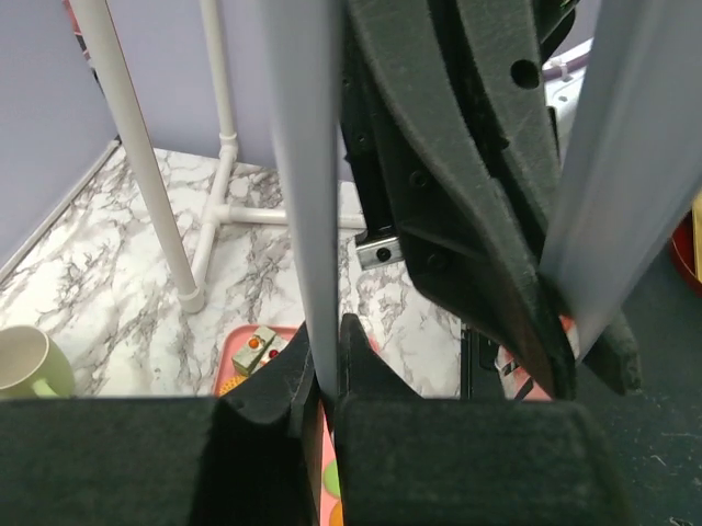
Query: Need to know if pixel <234, 226> is further from the camera than pixel <231, 313>.
a. Yes
b. No
Result: a.
Query: How far does pixel <94, 317> lie from the point of view of this shot?
a. 128.1 cm
b. 62.8 cm
Result: b.
Query: What's the depth to pixel <656, 351>?
a. 67.2 cm
b. 33.4 cm
c. 8.2 cm
d. 16.6 cm
Result: a.
Query: Can you tell how much farther the camera is from pixel <101, 102> than from pixel <388, 208>?
a. 100.1 cm
b. 67.7 cm
c. 148.1 cm
d. 219.1 cm
Result: b.
Query: distance camera pixel <223, 133>
a. 83.7 cm
b. 45.1 cm
Result: a.
Query: Compute the norm of the vector from pixel <223, 133> to pixel <101, 102>.
a. 25.4 cm
b. 44.7 cm
Result: a.
